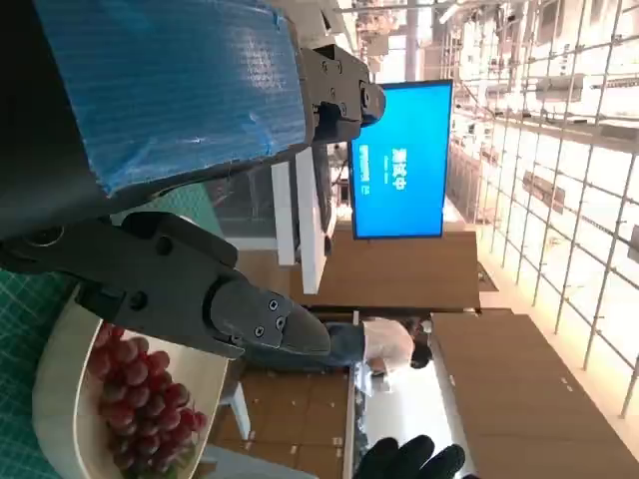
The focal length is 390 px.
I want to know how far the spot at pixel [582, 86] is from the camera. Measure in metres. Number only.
3.34
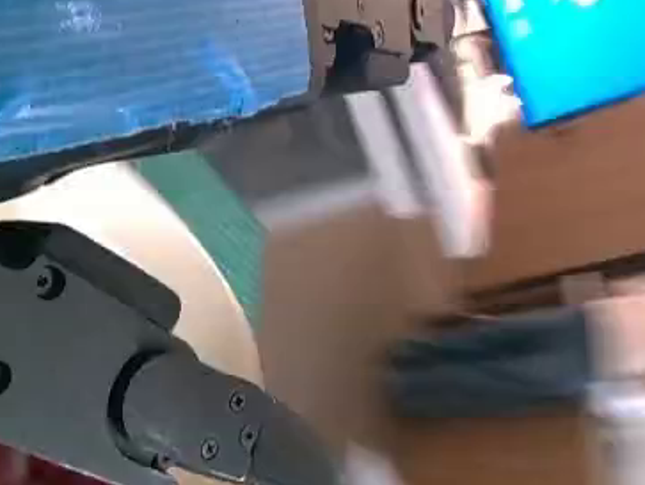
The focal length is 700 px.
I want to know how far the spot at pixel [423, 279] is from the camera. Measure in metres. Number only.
3.63
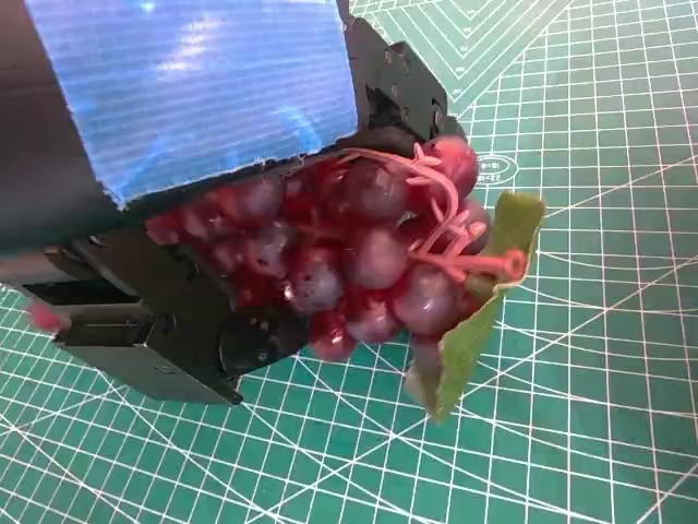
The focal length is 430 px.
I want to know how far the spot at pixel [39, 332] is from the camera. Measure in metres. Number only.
0.19
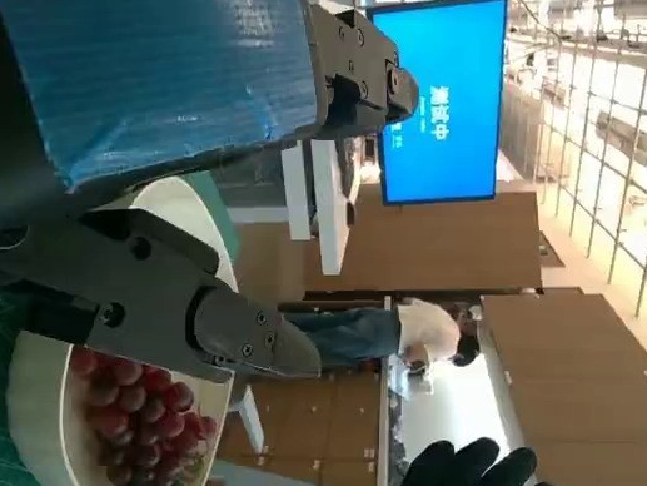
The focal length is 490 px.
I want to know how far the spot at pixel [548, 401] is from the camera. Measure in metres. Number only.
2.38
